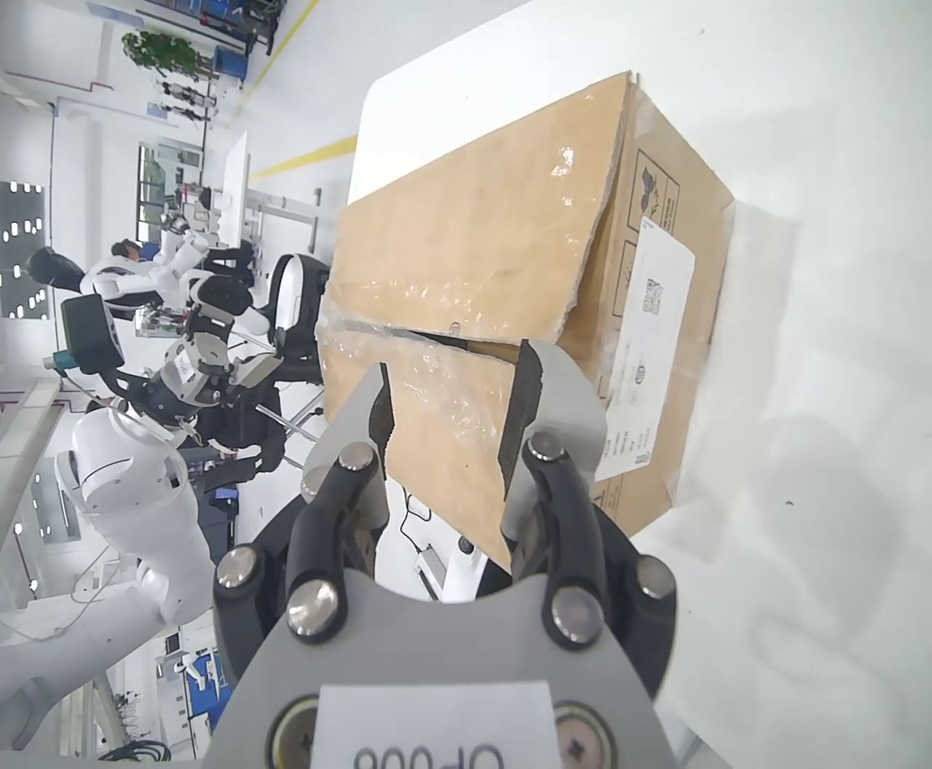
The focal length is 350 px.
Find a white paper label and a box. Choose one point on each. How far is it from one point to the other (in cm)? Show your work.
White paper label: at (661, 271), depth ≈ 17.0 cm
Box: at (512, 239), depth ≈ 16.9 cm
Gap across the image ≈ 7.7 cm
Depth gap = 17.0 - 16.9 = 0.1 cm
Straight-line distance = √(gap across the image² + depth gap²) = √(7.7² + 0.1²) = 7.7 cm
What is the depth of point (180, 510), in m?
0.44
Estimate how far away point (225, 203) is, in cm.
211.7
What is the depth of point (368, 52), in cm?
197.3
